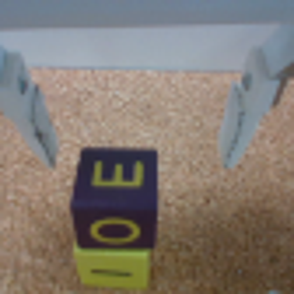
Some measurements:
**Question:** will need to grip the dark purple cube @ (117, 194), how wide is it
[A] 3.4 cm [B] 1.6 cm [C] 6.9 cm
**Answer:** A

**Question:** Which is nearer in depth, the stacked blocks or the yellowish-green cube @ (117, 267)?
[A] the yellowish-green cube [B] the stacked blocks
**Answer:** B

